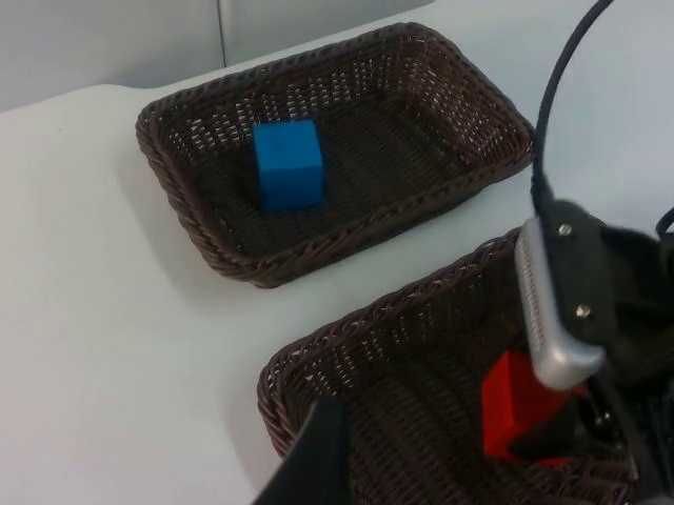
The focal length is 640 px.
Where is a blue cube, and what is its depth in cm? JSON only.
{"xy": [286, 146], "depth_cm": 50.5}
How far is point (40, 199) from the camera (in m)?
0.548
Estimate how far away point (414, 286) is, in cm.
45.0
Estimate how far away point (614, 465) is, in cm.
42.0
